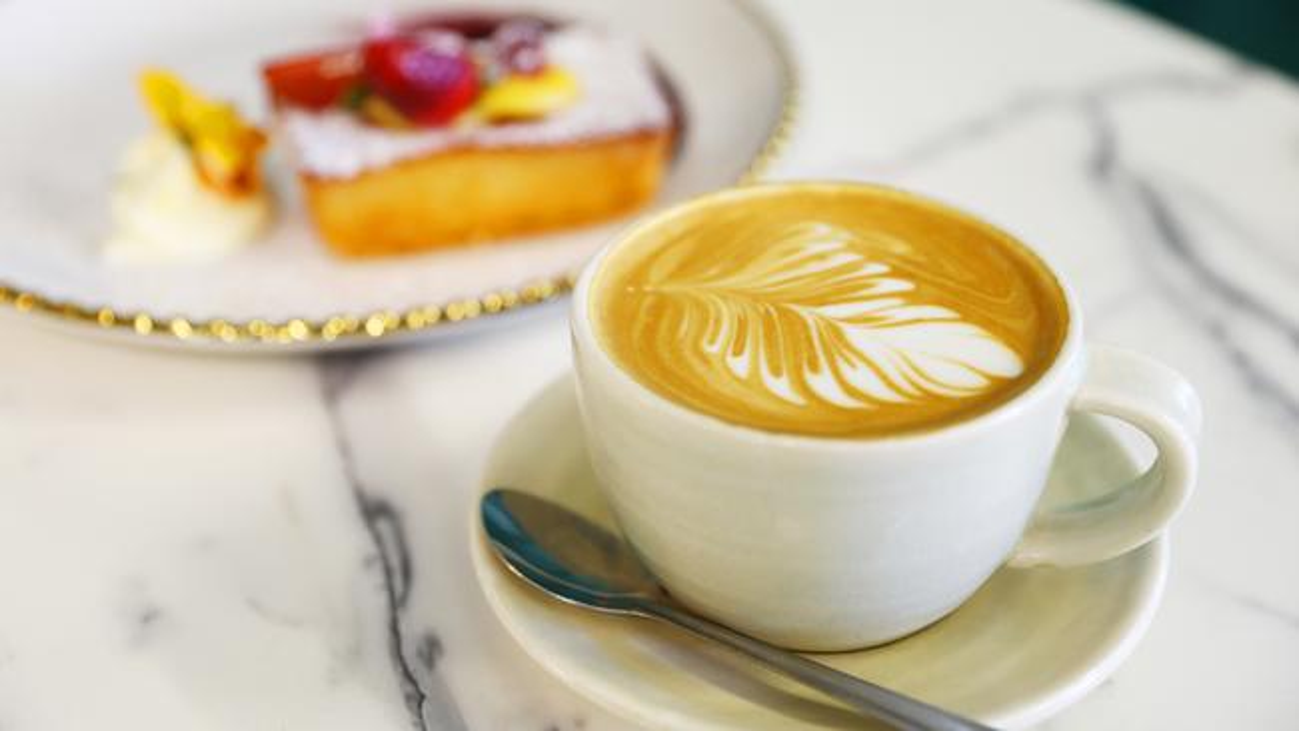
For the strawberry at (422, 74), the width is 2.4 cm.
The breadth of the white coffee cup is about 10.3 cm.
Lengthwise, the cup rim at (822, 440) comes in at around 9.1 cm.
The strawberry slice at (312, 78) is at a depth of 55.9 cm.
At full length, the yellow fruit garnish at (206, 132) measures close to 4.4 cm.
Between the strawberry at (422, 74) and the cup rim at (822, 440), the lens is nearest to the cup rim.
